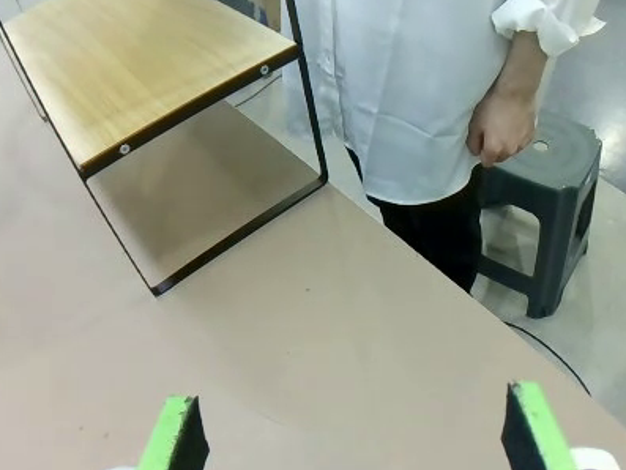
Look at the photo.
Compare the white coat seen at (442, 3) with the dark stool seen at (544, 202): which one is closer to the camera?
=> the white coat
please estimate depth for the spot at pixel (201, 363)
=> It's roughly 45.8 cm from the lens.
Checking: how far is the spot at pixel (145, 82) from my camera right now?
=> Looks like 45.1 cm.
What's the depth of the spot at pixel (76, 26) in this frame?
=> 56.5 cm, roughly.
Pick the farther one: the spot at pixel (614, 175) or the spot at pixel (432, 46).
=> The farther one is the spot at pixel (614, 175).
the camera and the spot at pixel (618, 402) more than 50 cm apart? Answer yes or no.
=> Yes
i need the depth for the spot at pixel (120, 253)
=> About 55.5 cm from the camera.
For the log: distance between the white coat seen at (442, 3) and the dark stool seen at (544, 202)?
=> They're about 69.2 cm apart.
